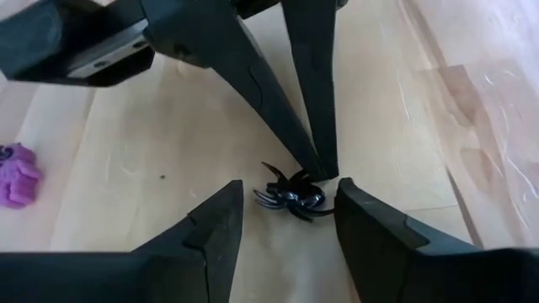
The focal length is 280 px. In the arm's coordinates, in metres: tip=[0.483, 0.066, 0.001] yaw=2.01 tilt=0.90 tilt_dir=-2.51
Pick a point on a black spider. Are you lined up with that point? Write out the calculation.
Black spider: pixel (295, 194)
Spot straight below the gripper: (292, 197)
Offset right in the picture ≈ 0.001 m
Offset up in the picture ≈ 0.000 m
Picture right, in the arm's axes = (cos(yaw), sin(yaw)) = (cos(2.01), sin(2.01)) = (-0.425, 0.905)
Picture up, in the arm's axes = (-sin(yaw), cos(yaw)) = (-0.905, -0.425)
Move = offset right × picture right + offset up × picture up = 0.001 × (-0.425, 0.905) + 0.000 × (-0.905, -0.425) = (0.000, 0.001) m
Goal = tip + move = (0.483, 0.066) + (0.000, 0.001) = (0.483, 0.067) m
Length of the move = √(0.000² + 0.001²) = 0.001 m
Lined up (within 0.02 m)? 0.001 < 0.02, so yes
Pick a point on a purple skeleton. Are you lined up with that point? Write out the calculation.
Purple skeleton: pixel (21, 175)
Spot straight below the gripper: (292, 197)
Offset right in the picture ≈ -0.134 m
Offset up in the picture ≈ 0.018 m
Picture right, in the arm's axes = (cos(yaw), sin(yaw)) = (cos(2.01), sin(2.01)) = (-0.425, 0.905)
Picture up, in the arm's axes = (-sin(yaw), cos(yaw)) = (-0.905, -0.425)
Move = offset right × picture right + offset up × picture up = -0.134 × (-0.425, 0.905) + 0.018 × (-0.905, -0.425) = (0.041, -0.129) m
Goal = tip + move = (0.483, 0.066) + (0.041, -0.129) = (0.524, -0.063) m
Length of the move = √(0.041² + (-0.129)²) = 0.135 m
Lined up (within 0.02 m)? 0.135 ≥ 0.02, so no
